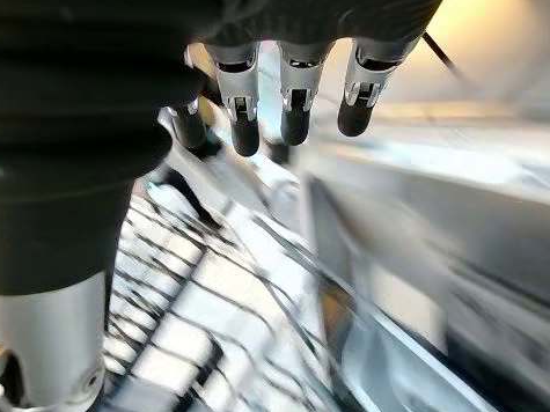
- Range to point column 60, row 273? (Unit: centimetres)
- Approximately 7.3 centimetres
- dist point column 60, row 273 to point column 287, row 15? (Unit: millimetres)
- Approximately 73 millimetres
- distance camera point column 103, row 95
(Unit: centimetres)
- Approximately 5.5 centimetres
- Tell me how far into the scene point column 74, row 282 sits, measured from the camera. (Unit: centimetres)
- Approximately 7.7 centimetres
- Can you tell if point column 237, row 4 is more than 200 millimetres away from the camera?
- No
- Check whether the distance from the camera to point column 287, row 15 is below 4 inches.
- Yes
